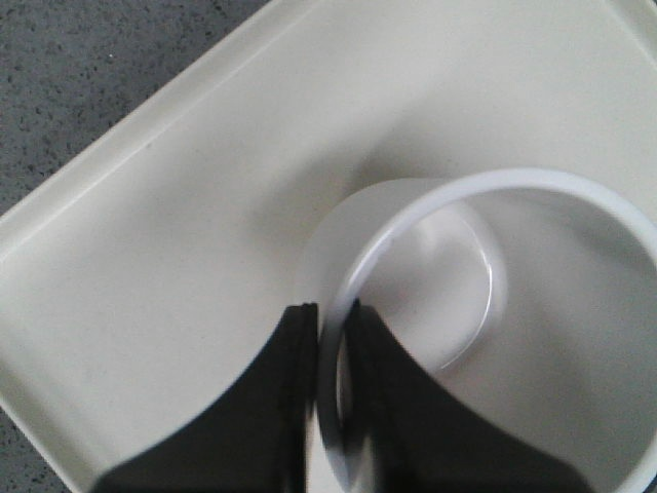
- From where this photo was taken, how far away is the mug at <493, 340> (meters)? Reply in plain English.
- The mug at <493, 340> appears at a camera distance of 0.191 meters.
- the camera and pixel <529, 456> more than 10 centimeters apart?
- no
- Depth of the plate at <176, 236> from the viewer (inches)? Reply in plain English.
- The plate at <176, 236> lies at roughly 8.2 inches from the camera.
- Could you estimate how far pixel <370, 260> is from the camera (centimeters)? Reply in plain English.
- Pixel <370, 260> lies at roughly 10.6 centimeters from the camera.
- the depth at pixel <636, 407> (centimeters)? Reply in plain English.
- From where the picture was taken, pixel <636, 407> is about 13.6 centimeters away.
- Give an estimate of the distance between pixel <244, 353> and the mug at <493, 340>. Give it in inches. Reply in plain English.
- The distance from pixel <244, 353> to the mug at <493, 340> is 3.9 inches.
